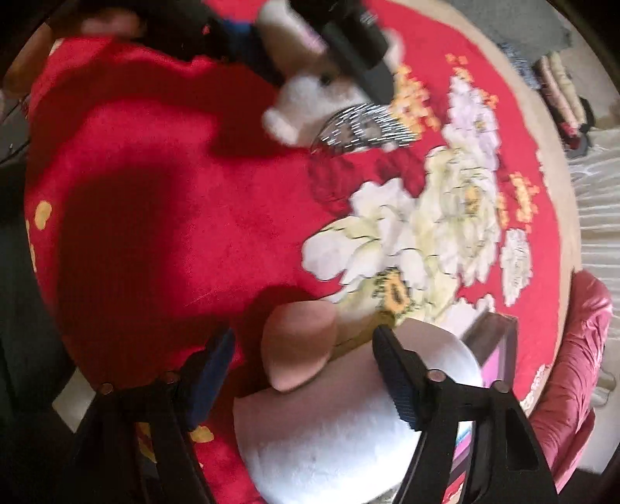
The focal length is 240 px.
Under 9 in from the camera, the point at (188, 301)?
Yes.

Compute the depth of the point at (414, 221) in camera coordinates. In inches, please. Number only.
6.1

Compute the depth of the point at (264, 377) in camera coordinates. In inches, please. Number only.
4.6

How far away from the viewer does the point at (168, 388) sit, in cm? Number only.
6.4

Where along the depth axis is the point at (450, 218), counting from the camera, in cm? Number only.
17.4

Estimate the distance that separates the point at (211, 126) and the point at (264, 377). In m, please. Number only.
0.138

